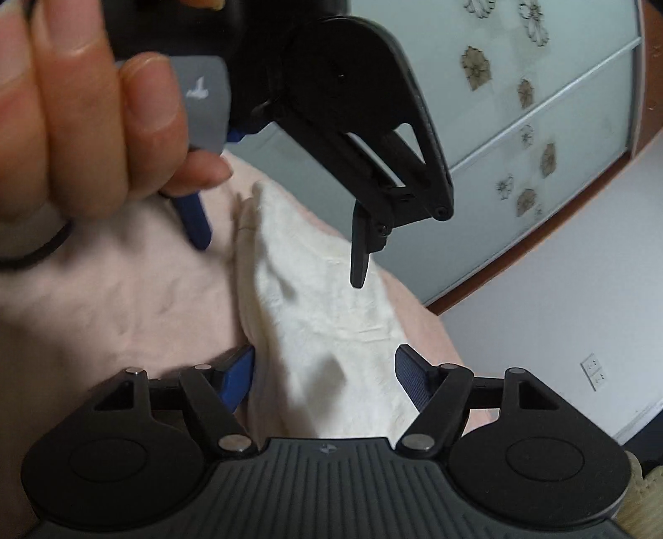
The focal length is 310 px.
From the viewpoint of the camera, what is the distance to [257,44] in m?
0.098

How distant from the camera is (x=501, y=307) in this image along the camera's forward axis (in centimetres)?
149.7

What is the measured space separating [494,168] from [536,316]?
0.858m

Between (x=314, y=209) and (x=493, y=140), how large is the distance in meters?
0.669

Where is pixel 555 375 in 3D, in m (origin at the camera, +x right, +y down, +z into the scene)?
(1.137, 0.519, 1.194)

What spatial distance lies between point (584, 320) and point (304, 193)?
1518 millimetres

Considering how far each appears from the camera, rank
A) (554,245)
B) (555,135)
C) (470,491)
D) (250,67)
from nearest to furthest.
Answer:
1. (470,491)
2. (250,67)
3. (555,135)
4. (554,245)

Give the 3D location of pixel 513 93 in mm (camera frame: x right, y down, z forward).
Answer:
(591, -582, 762)

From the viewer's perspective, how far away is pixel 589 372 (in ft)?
3.568

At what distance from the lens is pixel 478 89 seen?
28.61 inches

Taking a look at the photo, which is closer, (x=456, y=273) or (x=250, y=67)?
(x=250, y=67)

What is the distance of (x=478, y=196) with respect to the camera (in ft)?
3.652

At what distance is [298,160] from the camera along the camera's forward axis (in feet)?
2.470

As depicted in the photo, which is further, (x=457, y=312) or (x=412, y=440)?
(x=457, y=312)

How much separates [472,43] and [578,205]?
137.2 cm

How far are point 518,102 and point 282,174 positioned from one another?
2.700 feet

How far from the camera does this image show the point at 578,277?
1.291m

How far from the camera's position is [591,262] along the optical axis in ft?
4.164

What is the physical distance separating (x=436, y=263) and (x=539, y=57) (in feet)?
3.298

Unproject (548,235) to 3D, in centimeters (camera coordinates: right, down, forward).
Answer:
(123.8, -20.8, 145.4)

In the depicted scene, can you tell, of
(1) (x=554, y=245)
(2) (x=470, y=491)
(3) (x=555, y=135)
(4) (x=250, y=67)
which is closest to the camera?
(2) (x=470, y=491)

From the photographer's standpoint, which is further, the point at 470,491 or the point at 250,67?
the point at 250,67

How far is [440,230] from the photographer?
1202mm
